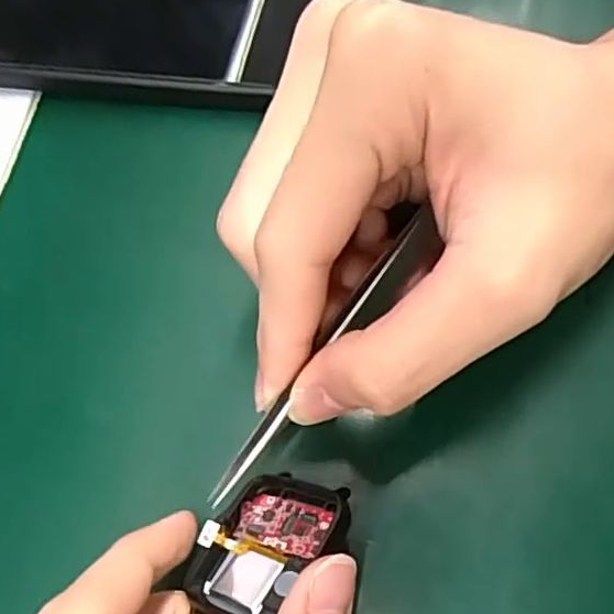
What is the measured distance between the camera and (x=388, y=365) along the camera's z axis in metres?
0.159

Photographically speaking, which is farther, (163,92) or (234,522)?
(163,92)

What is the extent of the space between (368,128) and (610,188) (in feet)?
0.195

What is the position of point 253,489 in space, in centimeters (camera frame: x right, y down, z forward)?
(-1.6, 5.4, 19.7)

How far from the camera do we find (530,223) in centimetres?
15.6

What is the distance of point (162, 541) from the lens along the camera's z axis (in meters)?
0.170

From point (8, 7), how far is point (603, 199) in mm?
219

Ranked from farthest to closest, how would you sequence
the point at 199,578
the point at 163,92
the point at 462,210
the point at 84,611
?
1. the point at 163,92
2. the point at 199,578
3. the point at 462,210
4. the point at 84,611

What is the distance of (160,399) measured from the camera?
276mm

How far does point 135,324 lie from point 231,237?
11.3 centimetres

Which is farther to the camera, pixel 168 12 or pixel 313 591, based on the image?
pixel 168 12

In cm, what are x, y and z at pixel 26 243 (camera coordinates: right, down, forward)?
(-10.4, -2.2, 26.6)

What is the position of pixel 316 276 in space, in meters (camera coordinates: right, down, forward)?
(0.002, -0.006, 0.165)

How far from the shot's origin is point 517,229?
0.156 meters

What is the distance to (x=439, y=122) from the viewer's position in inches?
6.13

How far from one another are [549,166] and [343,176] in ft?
0.153

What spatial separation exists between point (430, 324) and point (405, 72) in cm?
5.3

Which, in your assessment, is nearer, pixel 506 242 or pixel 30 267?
pixel 506 242

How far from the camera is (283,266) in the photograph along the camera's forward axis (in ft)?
0.539

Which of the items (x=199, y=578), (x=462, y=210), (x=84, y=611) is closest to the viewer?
(x=84, y=611)

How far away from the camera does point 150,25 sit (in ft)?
0.856

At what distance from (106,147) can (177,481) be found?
0.422 ft

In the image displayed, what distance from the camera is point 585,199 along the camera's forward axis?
160mm
